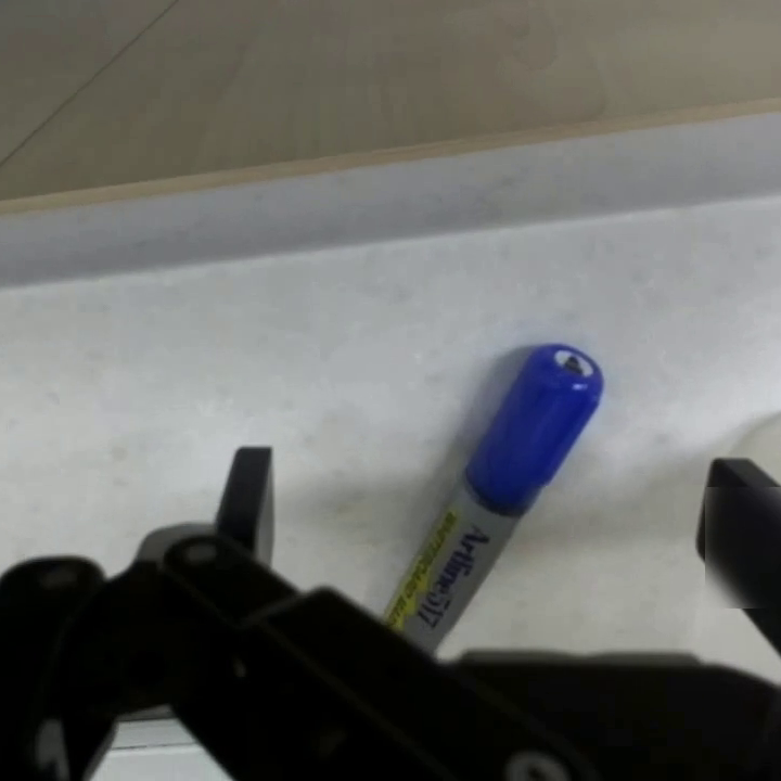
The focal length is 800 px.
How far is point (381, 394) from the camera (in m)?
0.186
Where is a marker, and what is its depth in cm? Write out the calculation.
Pixel: (557, 388)
Opposite edges: (463, 476), (525, 514)
Span in pixels = √((525 − 463)² + (514 − 476)²) = 73 px
Physical span ≈ 1.6 cm
Distance = focal length × physical span / span in pixels = 800 × 1.6 / 73 = 17.5 cm
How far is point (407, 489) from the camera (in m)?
0.203
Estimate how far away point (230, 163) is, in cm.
26.0
